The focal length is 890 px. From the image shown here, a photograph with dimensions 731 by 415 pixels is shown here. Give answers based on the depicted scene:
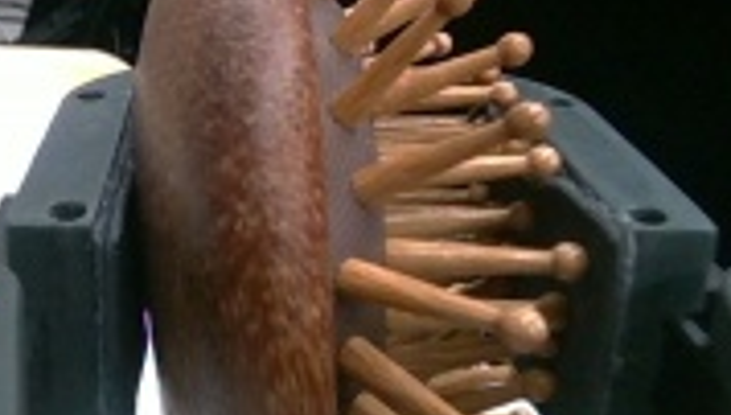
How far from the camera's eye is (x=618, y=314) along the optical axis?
0.09 m

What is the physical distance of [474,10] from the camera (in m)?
1.30

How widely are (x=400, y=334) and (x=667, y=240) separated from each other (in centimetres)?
2.6

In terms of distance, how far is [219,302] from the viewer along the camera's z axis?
0.239 feet

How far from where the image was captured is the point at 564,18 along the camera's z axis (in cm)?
122.3

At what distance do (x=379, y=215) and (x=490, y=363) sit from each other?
0.060 ft

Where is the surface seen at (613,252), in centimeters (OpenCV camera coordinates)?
(2.2, 0.4, 8.5)

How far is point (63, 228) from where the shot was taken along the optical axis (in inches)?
2.97

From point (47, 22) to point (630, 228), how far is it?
1.51m

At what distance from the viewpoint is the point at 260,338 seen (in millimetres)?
71

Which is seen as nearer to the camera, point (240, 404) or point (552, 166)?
point (240, 404)

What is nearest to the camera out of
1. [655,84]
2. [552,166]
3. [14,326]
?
[14,326]

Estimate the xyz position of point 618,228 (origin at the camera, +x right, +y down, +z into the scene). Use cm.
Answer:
(2.2, 0.2, 8.5)

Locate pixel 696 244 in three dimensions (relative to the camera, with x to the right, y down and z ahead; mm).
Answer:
(28, 3, 85)

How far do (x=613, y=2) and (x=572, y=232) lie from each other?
1.16m

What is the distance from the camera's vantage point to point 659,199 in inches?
3.49

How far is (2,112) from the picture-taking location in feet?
1.55

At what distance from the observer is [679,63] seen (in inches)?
45.46

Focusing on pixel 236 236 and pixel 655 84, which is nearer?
pixel 236 236

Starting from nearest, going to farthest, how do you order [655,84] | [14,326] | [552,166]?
1. [14,326]
2. [552,166]
3. [655,84]

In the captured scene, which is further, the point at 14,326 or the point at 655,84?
the point at 655,84
